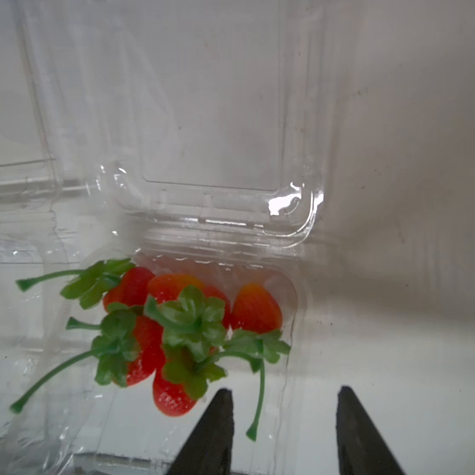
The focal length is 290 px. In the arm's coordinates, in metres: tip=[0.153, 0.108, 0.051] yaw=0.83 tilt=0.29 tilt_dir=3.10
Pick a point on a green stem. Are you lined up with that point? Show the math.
Green stem: pixel (260, 403)
Where the gripper would land: (294, 330)
Gap right in the image ~ -0.017 m
Gap up in the image ~ -0.043 m
Image right, in the arm's axes = (cos(yaw), sin(yaw)) = (cos(0.83), sin(0.83)) = (0.675, 0.738)
Image up, in the arm's axes = (-sin(yaw), cos(yaw)) = (-0.738, 0.675)
Move = gap right * image right + gap up * image up = -0.017 * (0.675, 0.738) + (-0.043) * (-0.738, 0.675) = (0.020, -0.042) m
Goal = tip + move = (0.153, 0.108) + (0.020, -0.042) = (0.173, 0.066) m
Distance to move = sqrt(0.020**2 + (-0.042)**2) = 0.047 m
Lined up (within 0.02 m)? 0.047 >= 0.02, so no
